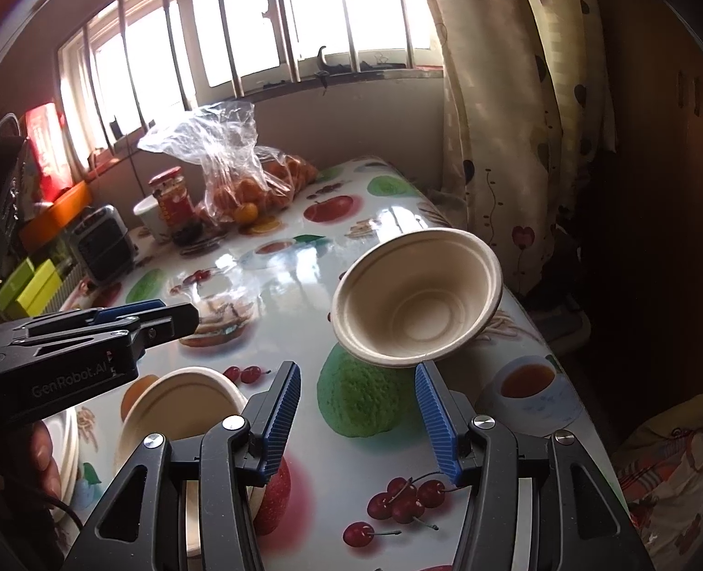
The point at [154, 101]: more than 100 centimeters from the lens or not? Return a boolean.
false
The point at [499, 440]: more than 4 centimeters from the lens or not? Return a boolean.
true
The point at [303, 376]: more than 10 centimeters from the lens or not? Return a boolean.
true
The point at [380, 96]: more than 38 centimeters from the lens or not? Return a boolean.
true
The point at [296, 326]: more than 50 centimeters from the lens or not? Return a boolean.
false
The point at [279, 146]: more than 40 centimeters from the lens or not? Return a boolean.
true
